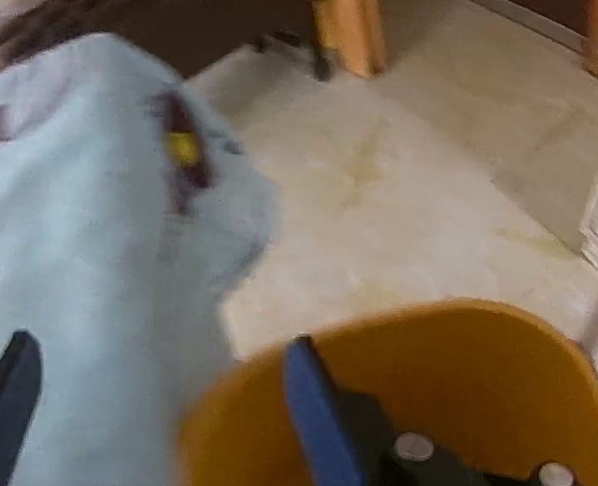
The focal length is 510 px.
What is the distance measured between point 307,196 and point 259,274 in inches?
9.21

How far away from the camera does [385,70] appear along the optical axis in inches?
57.82

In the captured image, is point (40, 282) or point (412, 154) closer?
point (40, 282)

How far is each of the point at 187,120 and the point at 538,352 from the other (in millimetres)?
300

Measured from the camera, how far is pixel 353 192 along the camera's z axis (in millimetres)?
1202

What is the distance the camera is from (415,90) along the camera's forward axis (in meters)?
1.395

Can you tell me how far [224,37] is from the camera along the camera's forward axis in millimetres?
1125

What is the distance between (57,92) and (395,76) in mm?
1332

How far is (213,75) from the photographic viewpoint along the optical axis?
157.7 centimetres

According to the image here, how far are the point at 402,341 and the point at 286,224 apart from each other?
0.903 metres

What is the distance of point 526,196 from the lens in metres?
1.115

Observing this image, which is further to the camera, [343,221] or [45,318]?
[343,221]

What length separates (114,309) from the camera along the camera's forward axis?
16.4cm

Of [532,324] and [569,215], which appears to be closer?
[532,324]

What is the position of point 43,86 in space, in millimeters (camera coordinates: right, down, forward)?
(-147, -94, 265)

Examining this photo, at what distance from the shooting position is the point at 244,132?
138.9 centimetres

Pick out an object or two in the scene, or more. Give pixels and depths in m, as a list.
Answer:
- round yellow plastic bin (428, 391): 0.319 m

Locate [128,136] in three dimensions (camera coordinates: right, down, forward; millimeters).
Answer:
(-83, -53, 240)
